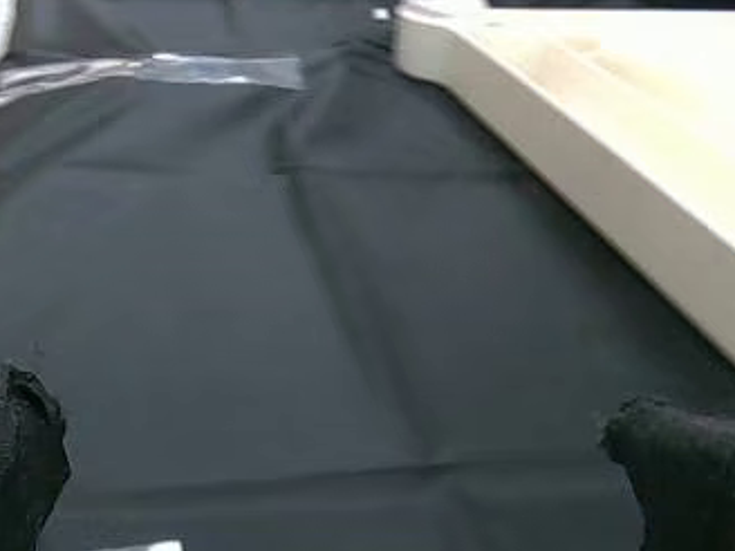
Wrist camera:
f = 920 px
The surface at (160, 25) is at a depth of 622 mm.
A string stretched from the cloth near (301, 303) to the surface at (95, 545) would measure 132 mm.
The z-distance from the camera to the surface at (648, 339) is 344 mm.
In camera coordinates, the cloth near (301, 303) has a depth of 334 mm.
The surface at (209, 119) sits 477 mm from the camera.
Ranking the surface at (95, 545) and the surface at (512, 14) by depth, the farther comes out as the surface at (512, 14).
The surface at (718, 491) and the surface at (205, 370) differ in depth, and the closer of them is the surface at (718, 491).
